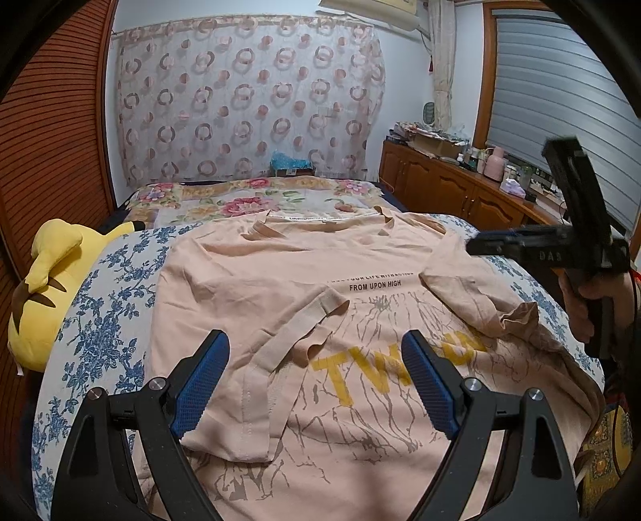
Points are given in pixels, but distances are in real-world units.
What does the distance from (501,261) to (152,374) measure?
18.80 inches

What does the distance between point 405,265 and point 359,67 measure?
6.726 ft

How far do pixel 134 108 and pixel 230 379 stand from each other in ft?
7.013

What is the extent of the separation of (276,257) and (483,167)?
173.1cm

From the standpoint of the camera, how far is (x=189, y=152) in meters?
1.596

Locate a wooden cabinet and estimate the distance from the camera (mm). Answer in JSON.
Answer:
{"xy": [441, 188], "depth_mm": 1437}

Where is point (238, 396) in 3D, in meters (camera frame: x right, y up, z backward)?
(-0.049, -0.081, -0.139)

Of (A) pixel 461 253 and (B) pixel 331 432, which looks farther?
(A) pixel 461 253

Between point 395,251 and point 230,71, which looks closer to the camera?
point 395,251

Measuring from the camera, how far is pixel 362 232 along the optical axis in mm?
345

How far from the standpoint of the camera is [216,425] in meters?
0.123

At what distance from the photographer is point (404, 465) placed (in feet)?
0.368

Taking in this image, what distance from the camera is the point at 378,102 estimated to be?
171.5 cm

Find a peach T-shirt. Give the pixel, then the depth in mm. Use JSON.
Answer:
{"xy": [281, 277], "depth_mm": 250}

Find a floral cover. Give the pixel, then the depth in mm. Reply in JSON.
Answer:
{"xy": [240, 200], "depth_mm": 1086}

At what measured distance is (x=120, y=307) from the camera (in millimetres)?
191

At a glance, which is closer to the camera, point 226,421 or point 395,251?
point 226,421

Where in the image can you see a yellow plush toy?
(44, 289)

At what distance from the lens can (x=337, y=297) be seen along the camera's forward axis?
0.216m

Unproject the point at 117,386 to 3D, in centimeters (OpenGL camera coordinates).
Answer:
(-15.1, -9.0, -12.8)

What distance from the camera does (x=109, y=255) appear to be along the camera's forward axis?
0.254m
